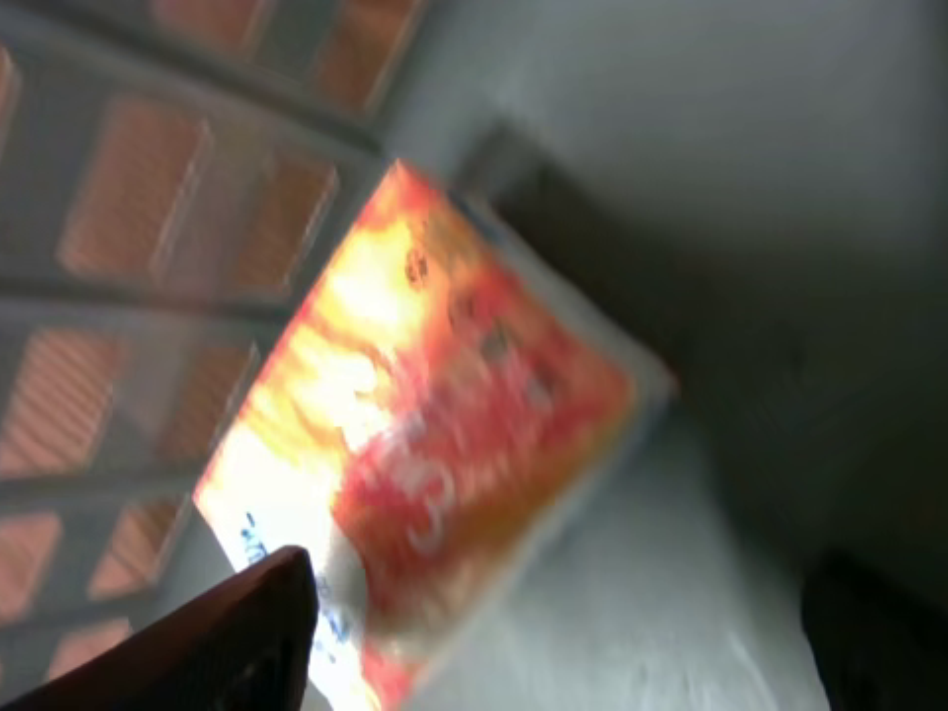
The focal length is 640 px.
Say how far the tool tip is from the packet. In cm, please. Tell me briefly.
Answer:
approx 3 cm
